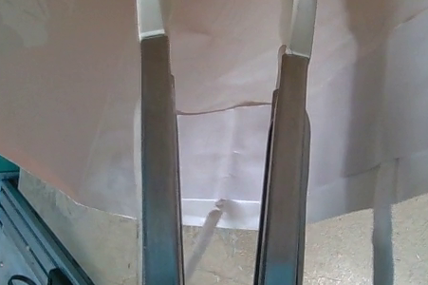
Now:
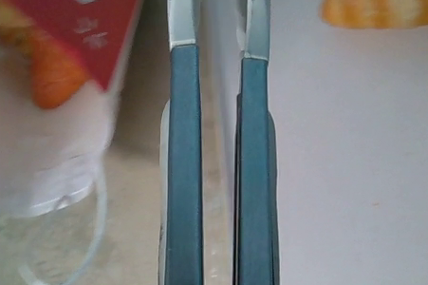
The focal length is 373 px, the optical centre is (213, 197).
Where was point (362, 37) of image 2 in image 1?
out of view
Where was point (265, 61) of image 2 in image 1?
moved
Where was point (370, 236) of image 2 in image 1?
out of view
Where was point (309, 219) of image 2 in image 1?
out of view
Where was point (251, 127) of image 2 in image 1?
moved
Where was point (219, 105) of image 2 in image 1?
out of view
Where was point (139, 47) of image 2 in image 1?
out of view
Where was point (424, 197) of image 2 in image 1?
out of view
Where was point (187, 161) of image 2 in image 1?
moved
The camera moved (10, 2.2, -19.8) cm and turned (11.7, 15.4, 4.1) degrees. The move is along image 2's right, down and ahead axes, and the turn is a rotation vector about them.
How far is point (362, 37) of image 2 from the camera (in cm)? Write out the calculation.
Same point in image 1: out of view, so can't triangulate
Depth ~ 29.5 cm
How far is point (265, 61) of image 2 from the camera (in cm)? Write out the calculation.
Same point in image 1: it moved, so can't triangulate
Depth ~ 9.7 cm
